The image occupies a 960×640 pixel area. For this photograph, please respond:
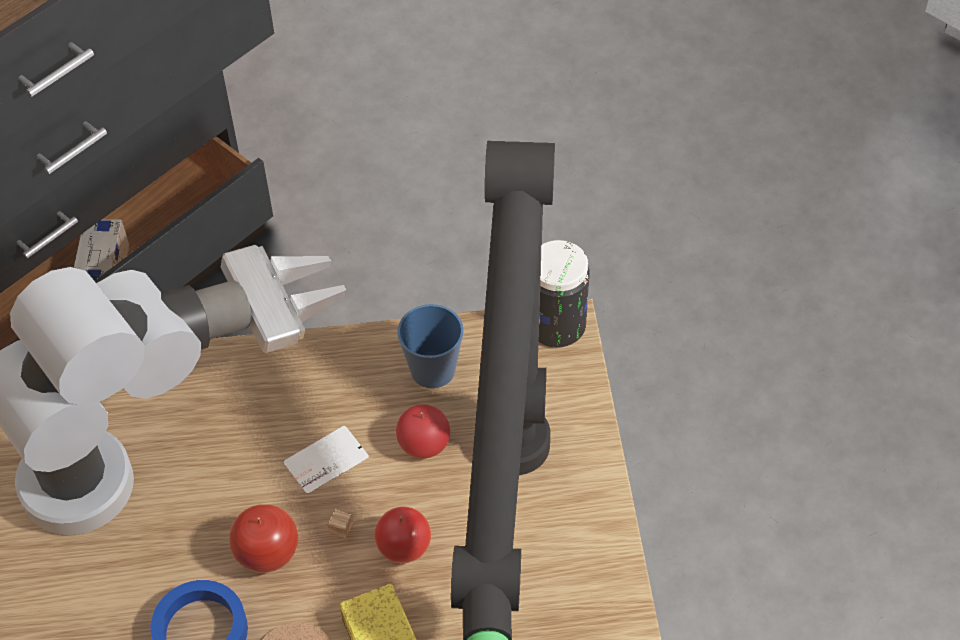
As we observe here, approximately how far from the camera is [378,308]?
2781mm

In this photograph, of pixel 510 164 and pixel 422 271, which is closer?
pixel 510 164

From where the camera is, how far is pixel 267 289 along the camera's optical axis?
1.861 meters

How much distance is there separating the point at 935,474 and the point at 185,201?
1385 mm

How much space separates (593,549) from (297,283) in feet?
3.772

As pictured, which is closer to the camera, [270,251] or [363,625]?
[363,625]

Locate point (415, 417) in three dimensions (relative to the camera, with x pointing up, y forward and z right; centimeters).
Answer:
(-11.2, 184.6, -7.4)

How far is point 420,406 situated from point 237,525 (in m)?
0.253

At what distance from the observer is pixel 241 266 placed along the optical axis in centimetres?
187.1

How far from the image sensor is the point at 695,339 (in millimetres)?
2732

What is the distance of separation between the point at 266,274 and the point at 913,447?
4.016 ft

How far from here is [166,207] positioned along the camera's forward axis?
9.516 ft

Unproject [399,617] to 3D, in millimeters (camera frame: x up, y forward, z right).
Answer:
(-319, 1722, -86)

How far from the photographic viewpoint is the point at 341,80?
3109 mm

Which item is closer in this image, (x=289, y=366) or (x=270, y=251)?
(x=289, y=366)

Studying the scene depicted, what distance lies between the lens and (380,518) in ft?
5.855

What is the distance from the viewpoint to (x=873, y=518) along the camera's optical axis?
2.523 meters
